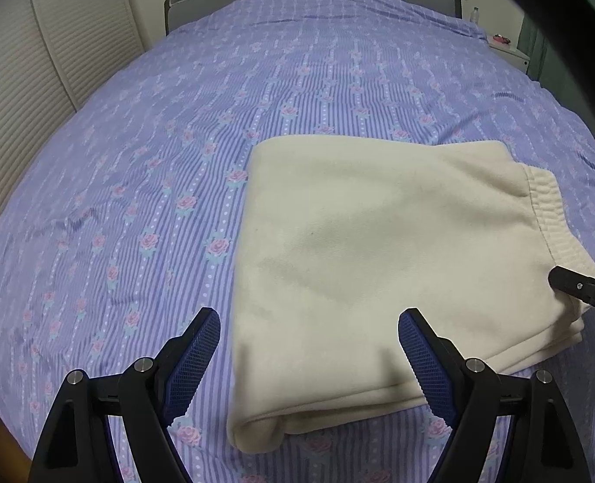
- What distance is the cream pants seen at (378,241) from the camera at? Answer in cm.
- 18.7 cm
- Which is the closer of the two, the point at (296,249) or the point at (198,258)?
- The point at (296,249)
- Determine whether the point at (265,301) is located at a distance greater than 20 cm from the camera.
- No
